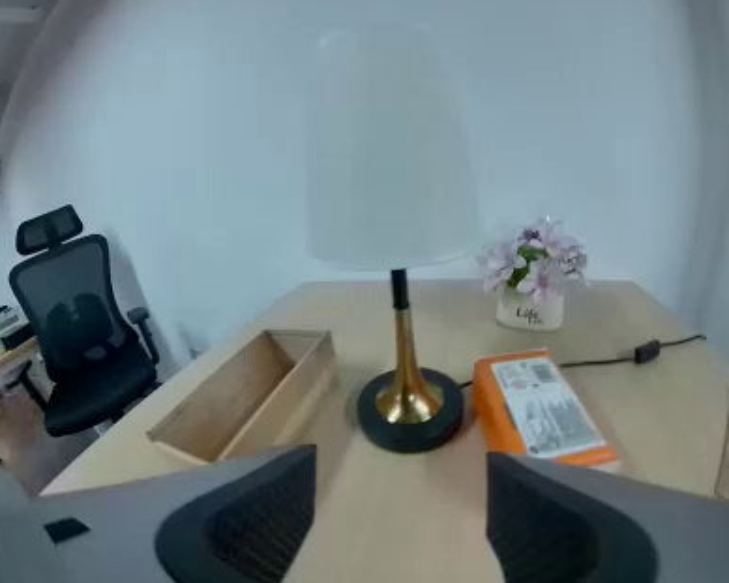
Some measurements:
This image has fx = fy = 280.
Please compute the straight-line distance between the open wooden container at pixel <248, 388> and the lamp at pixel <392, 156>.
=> 0.345 meters
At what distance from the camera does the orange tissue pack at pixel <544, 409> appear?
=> 0.198 meters
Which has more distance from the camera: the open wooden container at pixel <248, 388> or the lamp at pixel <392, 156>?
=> The open wooden container
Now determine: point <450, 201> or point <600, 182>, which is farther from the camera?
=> Point <600, 182>
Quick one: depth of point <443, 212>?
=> 0.179 meters
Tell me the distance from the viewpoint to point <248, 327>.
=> 0.635 meters
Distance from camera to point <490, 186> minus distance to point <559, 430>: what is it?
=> 0.432 meters
